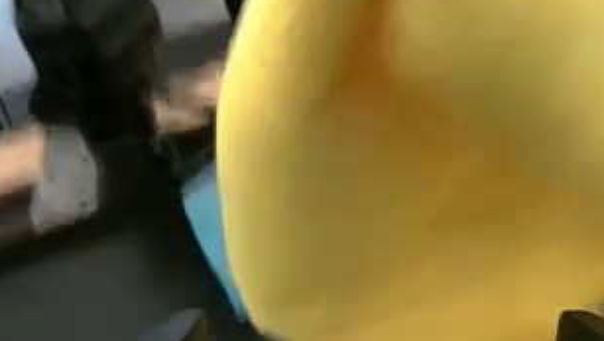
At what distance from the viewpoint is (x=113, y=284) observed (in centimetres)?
43.5

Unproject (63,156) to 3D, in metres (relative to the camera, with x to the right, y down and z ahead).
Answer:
(-0.194, -0.010, 0.532)

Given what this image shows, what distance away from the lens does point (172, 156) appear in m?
0.497

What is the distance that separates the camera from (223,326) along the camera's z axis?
0.381 meters

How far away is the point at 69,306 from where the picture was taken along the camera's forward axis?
1.407 ft

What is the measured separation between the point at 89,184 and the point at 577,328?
44.9 cm

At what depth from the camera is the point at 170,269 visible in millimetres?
433

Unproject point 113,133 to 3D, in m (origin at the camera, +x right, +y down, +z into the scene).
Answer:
(-0.133, -0.025, 0.461)

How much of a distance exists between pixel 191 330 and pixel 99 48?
1.118 feet

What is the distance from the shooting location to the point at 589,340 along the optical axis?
3.66 inches

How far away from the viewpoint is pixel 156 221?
0.476 m

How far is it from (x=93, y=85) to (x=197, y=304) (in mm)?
154

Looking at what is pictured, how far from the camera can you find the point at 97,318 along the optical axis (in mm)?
413

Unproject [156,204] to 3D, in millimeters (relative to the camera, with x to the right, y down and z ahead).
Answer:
(-111, 27, 493)

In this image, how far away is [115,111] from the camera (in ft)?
1.484

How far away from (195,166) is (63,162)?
0.375ft
